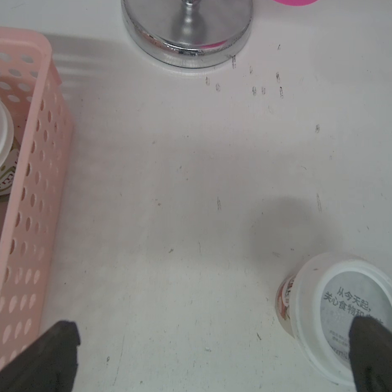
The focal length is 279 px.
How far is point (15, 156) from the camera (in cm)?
19.5
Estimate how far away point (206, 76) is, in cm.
30.6
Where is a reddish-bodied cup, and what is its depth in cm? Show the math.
Position in the image: (338, 297)
Opposite edges: (300, 344), (390, 278)
Apparent span = sqrt((390 - 300)^2 + (344 - 278)^2) = 112 px
Actual span: about 7.0 cm
Depth = focal length * actual span / apparent span = 279 * 7.0 / 112 = 17.4 cm
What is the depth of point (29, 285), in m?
0.178
